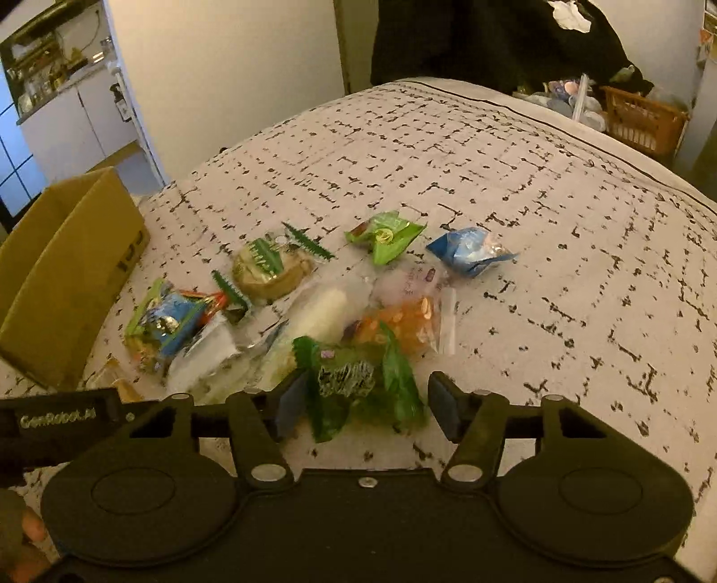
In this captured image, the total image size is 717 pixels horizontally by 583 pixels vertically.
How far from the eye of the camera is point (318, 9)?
40.03 inches

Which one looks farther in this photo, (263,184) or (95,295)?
(263,184)

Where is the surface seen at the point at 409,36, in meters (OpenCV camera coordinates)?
(0.070, -0.439, 0.442)

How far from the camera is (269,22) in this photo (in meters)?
0.95

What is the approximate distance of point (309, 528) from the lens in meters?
0.04

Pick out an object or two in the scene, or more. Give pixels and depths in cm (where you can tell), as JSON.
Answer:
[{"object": "crumpled dark green packet", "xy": [393, 372], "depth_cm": 13.7}, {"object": "orange basket", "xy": [641, 116]}, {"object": "orange packet", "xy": [403, 323], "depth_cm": 15.4}]

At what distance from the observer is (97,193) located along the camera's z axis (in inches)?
8.30

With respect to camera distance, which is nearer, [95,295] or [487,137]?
[95,295]

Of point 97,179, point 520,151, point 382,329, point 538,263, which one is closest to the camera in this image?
point 382,329

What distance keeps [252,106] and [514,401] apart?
1405 mm

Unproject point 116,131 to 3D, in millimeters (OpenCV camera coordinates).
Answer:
(-1683, -1097, 1559)

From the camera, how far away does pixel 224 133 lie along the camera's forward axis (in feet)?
3.76

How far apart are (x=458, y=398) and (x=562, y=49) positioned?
62.7cm

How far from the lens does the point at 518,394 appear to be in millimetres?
149

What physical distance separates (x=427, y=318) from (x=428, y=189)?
0.17 m

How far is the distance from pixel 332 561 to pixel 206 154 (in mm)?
1419

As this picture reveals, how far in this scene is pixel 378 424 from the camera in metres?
0.15

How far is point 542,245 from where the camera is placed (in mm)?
218
